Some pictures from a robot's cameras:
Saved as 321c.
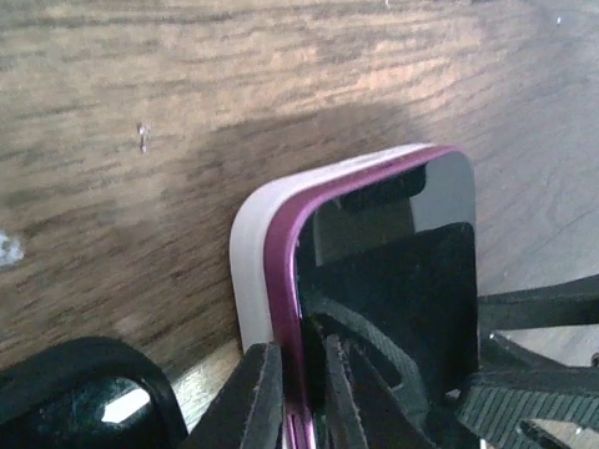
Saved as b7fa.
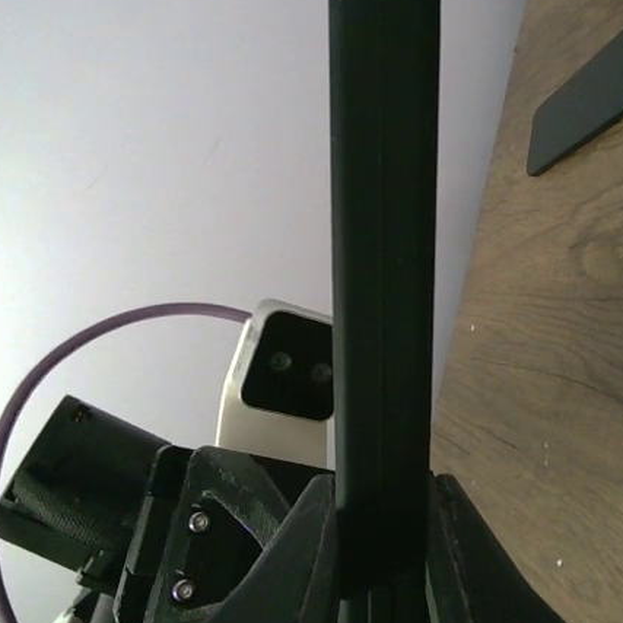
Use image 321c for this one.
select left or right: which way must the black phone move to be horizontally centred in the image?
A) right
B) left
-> A)
